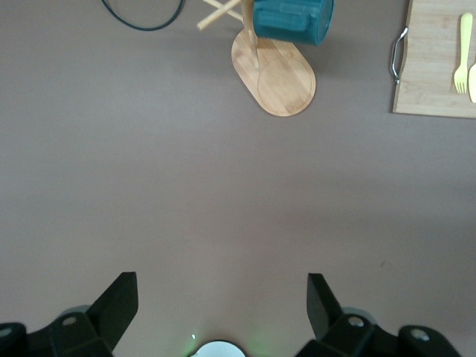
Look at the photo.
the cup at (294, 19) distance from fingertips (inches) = 14.7
